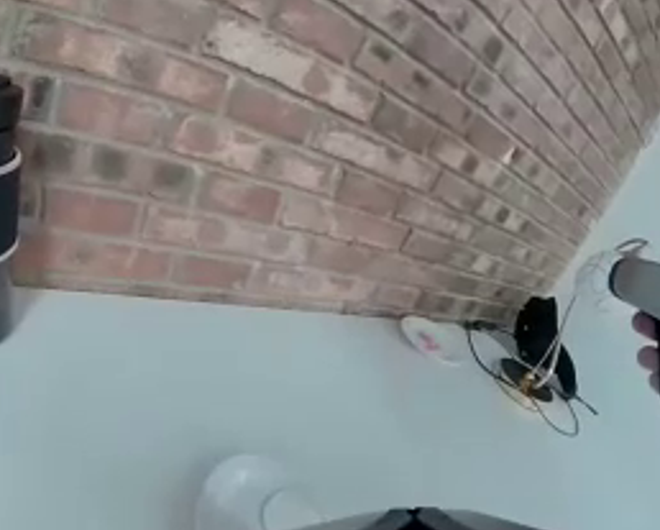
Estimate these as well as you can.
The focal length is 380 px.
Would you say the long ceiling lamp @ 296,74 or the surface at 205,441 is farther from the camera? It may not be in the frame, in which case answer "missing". missing
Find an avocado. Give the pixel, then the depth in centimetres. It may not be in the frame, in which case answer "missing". missing
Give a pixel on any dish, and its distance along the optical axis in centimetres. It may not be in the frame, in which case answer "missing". 239,500, 31.5cm
